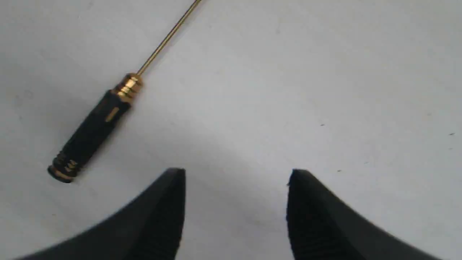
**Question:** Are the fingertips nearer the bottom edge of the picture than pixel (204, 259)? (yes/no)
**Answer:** No.

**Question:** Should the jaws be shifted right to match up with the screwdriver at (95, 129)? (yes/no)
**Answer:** no

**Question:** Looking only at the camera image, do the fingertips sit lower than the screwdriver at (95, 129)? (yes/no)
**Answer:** Yes.

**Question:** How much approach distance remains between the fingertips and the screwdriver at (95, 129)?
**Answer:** It's 100 mm.

